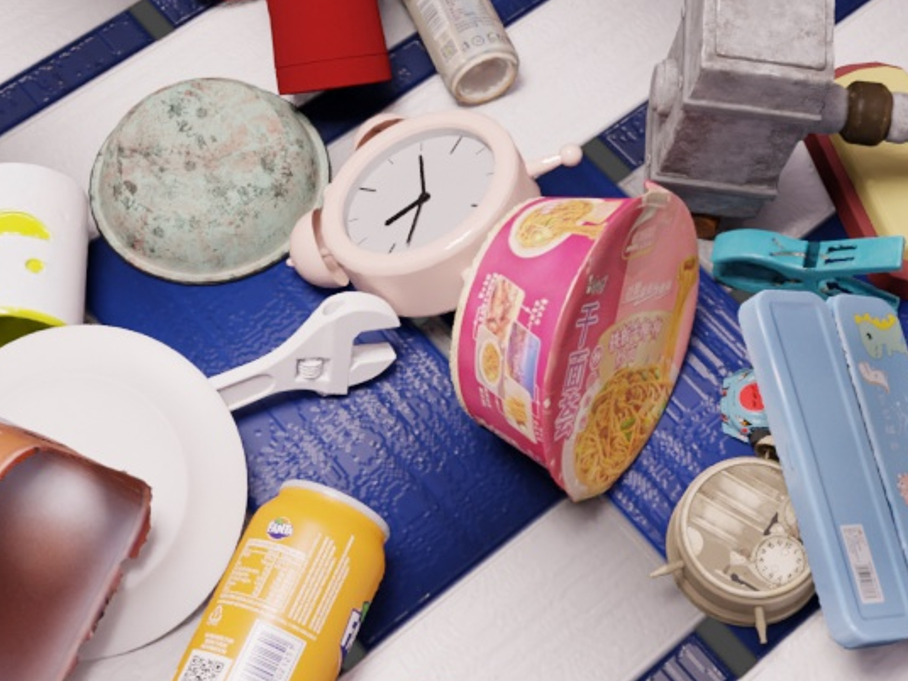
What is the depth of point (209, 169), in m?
0.985
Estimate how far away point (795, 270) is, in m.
0.961
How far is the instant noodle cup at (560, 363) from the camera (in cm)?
89.0
